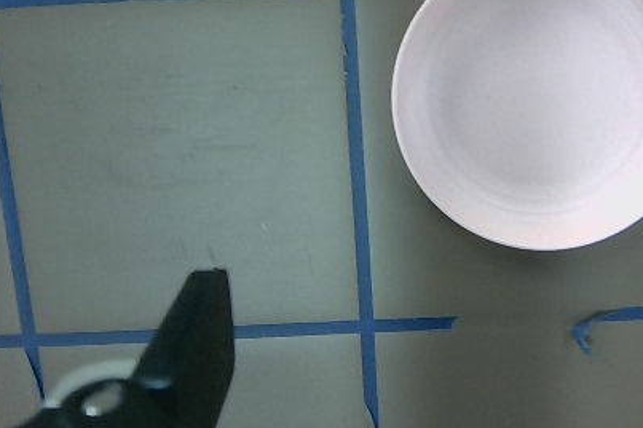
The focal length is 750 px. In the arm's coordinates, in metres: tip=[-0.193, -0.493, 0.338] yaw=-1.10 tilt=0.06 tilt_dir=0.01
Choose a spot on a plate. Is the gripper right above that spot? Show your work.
Plate: pixel (548, 118)
Going straight down, the gripper lands at: (417, 90)
Offset right in the image ≈ 0.086 m
Offset up in the image ≈ -0.021 m
Image right, in the arm's axes = (cos(yaw), sin(yaw)) = (cos(-1.10), sin(-1.10)) = (0.454, -0.891)
Image up, in the arm's axes = (-sin(yaw), cos(yaw)) = (0.891, 0.454)
Move = offset right × image right + offset up × image up = 0.086 × (0.454, -0.891) + (-0.021) × (0.891, 0.454) = (0.020, -0.086) m
New position = tip + move = (-0.193, -0.493) + (0.020, -0.086) = (-0.173, -0.579) m
Length of the move = √(0.020² + (-0.086)²) = 0.088 m
Lined up (within 0.02 m)? 0.088 ≥ 0.02, so no
